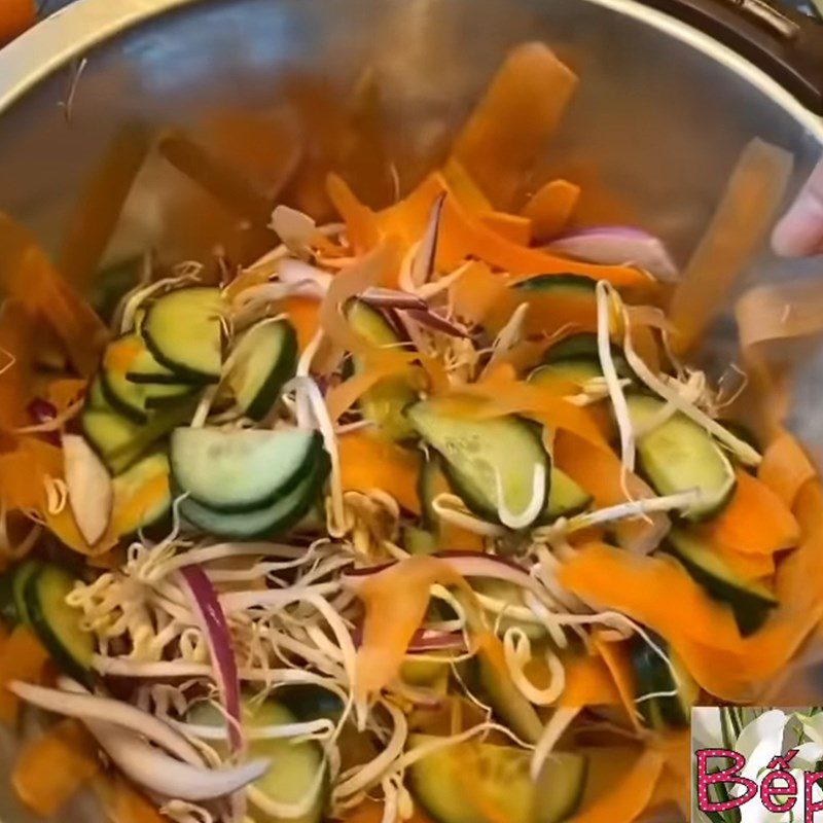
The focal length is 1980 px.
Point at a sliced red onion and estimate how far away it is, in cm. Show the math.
Pixel: (109, 716)
Edges: (10, 683), (202, 759)
Size in pixels = √((202 − 10)² + (759 − 683)²) = 206 px
Physical size ≈ 5.1 cm
Depth = focal length × physical size / size in pixels = 1980 × 5.1 / 206 = 49.0 cm
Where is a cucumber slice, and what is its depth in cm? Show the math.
Pixel: (241, 465)
Edges: (172, 470), (316, 459)
Size in pixels = √((316 − 172)² + (470 − 459)²) = 144 px
Physical size ≈ 3.7 cm
Depth = focal length × physical size / size in pixels = 1980 × 3.7 / 144 = 50.9 cm
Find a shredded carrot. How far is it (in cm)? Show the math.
Pixel: (728, 240)
Edges: (675, 349), (776, 147)
Size in pixels = √((776 − 675)² + (349 − 147)²) = 226 px
Physical size ≈ 6.2 cm
Depth = focal length × physical size / size in pixels = 1980 × 6.2 / 226 = 54.3 cm
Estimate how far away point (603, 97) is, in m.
0.547
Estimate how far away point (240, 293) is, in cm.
55.1
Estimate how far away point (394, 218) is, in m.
0.564
